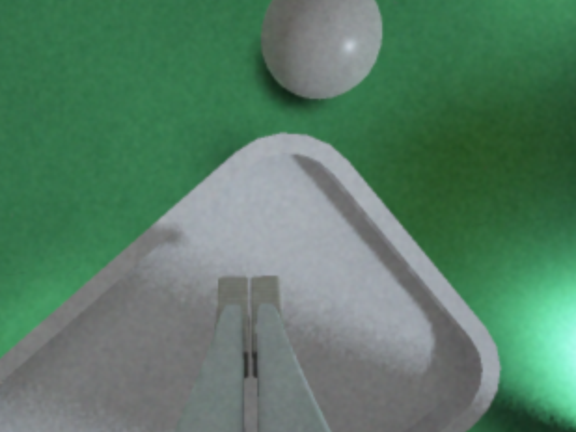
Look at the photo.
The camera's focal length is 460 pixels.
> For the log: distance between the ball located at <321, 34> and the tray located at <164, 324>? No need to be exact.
13 cm.
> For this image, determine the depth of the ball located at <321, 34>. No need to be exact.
15 cm.
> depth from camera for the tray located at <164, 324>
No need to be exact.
19 cm.
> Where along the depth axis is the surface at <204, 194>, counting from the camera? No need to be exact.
17 cm.
